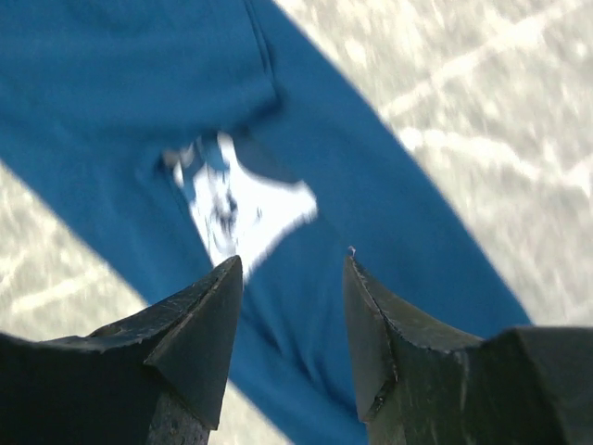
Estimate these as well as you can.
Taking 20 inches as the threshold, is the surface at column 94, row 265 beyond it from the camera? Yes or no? no
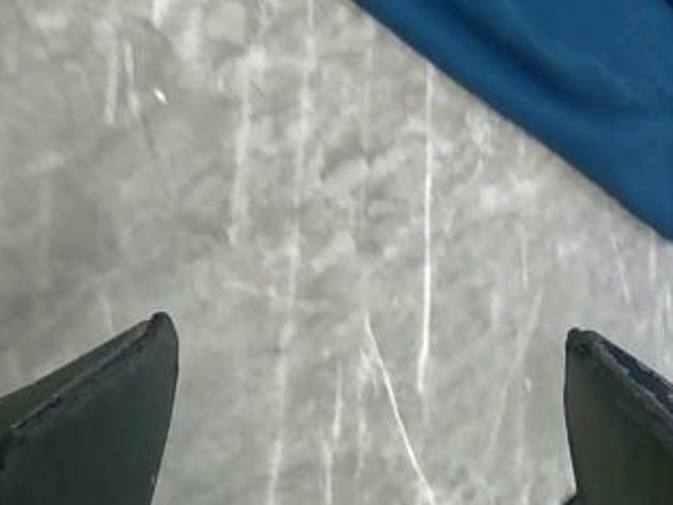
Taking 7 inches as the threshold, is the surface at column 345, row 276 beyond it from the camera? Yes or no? yes
